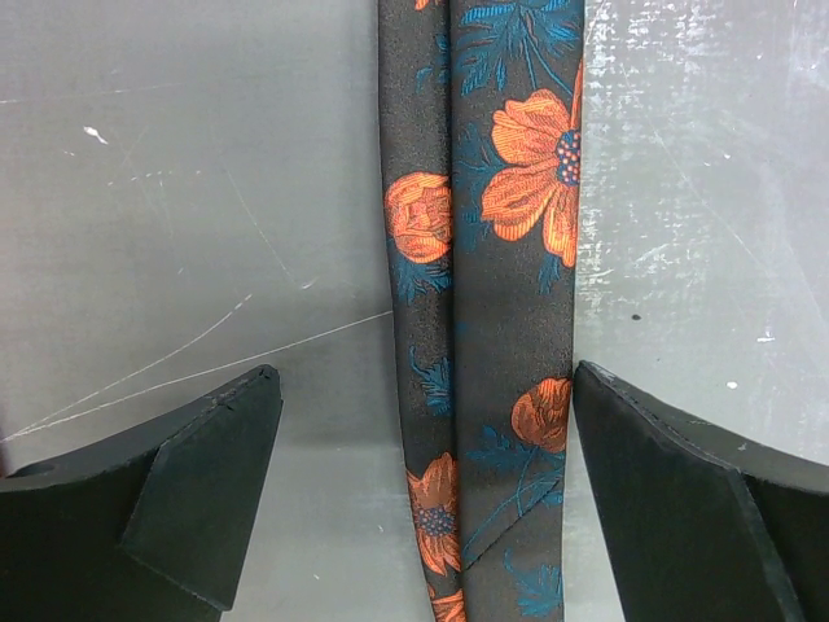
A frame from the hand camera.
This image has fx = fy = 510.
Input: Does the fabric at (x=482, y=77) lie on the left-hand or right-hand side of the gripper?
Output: Right!
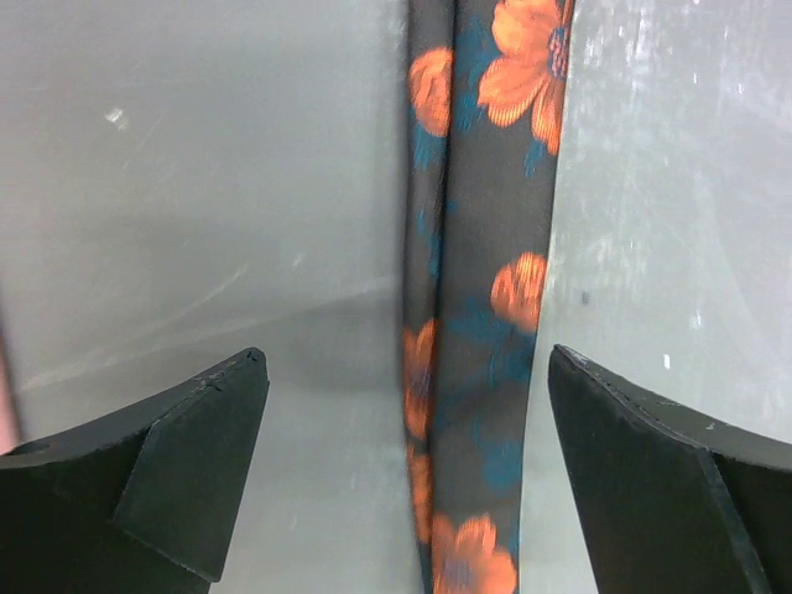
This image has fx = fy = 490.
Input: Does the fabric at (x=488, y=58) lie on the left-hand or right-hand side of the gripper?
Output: Right!
